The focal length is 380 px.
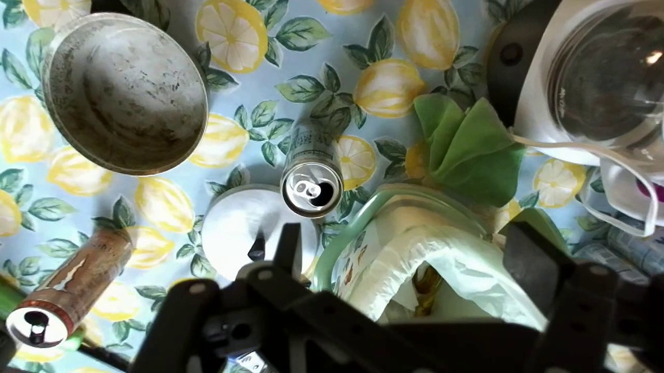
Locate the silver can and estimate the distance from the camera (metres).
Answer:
(312, 171), 0.323 metres

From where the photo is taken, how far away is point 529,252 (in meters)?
0.14

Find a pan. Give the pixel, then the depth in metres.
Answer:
(125, 93), 0.433 metres

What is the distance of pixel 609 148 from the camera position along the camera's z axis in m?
0.37

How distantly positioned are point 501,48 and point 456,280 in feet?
0.85

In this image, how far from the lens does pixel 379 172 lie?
1.605ft

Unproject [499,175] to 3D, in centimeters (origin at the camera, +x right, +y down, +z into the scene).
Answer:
(20.4, -1.7, 47.2)

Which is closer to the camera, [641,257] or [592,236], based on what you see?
[641,257]

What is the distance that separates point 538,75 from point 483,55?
2.56 inches

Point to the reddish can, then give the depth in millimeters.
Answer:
(78, 285), 407 millimeters

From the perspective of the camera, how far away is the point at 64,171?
0.47 metres

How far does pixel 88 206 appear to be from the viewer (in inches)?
19.34

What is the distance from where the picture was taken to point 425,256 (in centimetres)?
30.0

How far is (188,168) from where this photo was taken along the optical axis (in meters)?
0.48

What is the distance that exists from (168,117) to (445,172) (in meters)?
0.33

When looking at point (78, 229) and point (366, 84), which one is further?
point (78, 229)

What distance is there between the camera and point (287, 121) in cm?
45.7

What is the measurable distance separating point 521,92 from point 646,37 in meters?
0.11

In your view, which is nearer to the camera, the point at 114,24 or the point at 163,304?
the point at 163,304

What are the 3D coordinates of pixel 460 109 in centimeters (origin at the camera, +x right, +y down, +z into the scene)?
(14.0, -8.9, 42.5)
